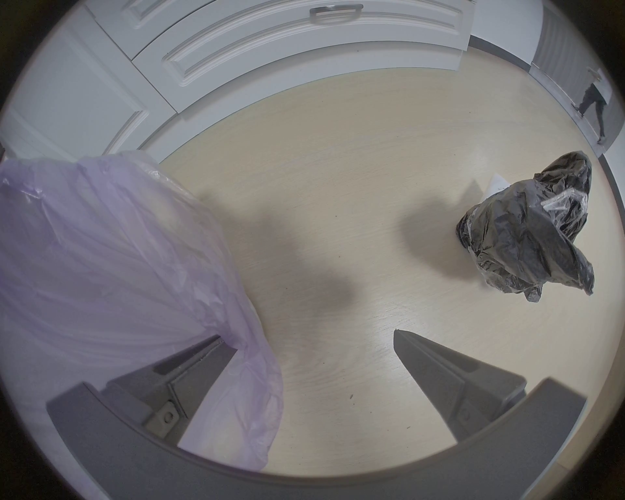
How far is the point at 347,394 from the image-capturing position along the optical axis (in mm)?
152

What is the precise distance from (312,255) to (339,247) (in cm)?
3.2

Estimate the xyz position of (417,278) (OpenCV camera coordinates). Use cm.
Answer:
(11.8, 3.1, 16.9)

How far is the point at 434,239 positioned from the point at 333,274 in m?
0.128

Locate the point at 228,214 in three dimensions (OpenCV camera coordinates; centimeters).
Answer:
(-13.0, -5.6, 24.3)

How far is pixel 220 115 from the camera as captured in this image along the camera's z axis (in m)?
0.318

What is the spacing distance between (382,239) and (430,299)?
0.088 meters

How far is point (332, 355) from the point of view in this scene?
16.8cm

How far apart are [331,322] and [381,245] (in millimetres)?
104

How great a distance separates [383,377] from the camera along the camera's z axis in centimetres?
15.0

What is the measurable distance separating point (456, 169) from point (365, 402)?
332 millimetres

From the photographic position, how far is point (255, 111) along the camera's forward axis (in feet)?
1.014

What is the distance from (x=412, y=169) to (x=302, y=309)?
23.6cm

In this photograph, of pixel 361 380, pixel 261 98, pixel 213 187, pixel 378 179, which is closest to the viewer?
pixel 361 380

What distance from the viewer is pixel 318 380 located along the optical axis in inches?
6.42

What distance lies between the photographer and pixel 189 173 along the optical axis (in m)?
0.300

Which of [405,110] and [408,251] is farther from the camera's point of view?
[405,110]

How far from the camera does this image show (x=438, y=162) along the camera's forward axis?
0.195 m

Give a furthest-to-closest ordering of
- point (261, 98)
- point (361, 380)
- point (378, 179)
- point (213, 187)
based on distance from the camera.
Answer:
1. point (261, 98)
2. point (213, 187)
3. point (378, 179)
4. point (361, 380)

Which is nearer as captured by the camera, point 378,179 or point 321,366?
point 321,366

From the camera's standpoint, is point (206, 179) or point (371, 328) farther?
point (206, 179)

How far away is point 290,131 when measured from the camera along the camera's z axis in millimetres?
262

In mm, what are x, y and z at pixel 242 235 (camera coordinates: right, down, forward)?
(-98, -21, 228)
